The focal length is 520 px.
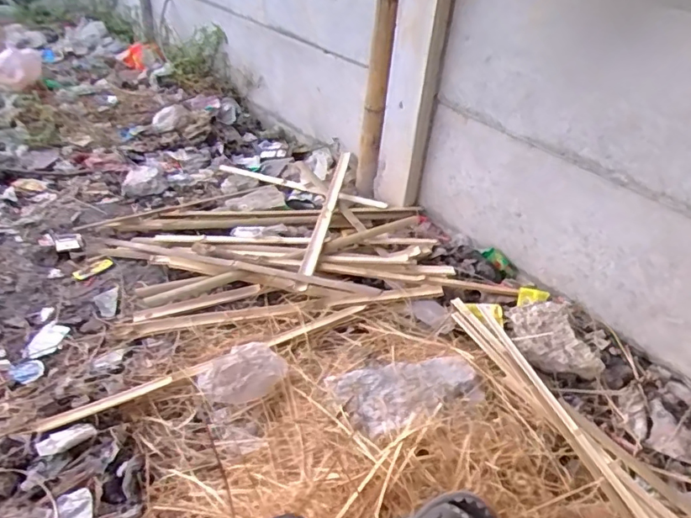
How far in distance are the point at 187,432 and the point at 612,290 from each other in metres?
1.109

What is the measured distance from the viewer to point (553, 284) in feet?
4.876

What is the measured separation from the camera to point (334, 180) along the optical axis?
1867 millimetres

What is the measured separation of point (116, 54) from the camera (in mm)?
2320

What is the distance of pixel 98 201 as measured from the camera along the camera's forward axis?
168.8 centimetres

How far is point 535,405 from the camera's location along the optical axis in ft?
3.839

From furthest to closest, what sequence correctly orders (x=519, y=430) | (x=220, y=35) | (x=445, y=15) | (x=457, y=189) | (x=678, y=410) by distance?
(x=220, y=35) → (x=457, y=189) → (x=445, y=15) → (x=678, y=410) → (x=519, y=430)

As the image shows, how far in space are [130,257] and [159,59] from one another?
1132 mm

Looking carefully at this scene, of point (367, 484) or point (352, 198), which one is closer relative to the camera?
point (367, 484)

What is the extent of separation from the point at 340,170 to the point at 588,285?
935mm

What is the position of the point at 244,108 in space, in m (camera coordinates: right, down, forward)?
(-0.423, -0.627, 2.176)

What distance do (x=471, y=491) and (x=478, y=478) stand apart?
4.1 cm

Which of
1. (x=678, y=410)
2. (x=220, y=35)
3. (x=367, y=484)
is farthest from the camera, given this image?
(x=220, y=35)

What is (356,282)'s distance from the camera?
1458 millimetres

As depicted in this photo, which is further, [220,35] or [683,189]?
[220,35]

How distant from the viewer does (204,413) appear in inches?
44.99

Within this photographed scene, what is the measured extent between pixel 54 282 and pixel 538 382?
127.4 cm

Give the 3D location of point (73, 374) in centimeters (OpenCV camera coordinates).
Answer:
(-61.9, 26.3, 118.5)

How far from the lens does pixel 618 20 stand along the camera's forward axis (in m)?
1.195

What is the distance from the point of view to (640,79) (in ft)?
3.886

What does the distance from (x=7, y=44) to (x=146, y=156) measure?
1012 millimetres

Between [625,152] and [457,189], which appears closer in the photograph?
[625,152]

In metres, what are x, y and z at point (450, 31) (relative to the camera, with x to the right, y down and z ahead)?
(0.303, -0.658, 1.505)
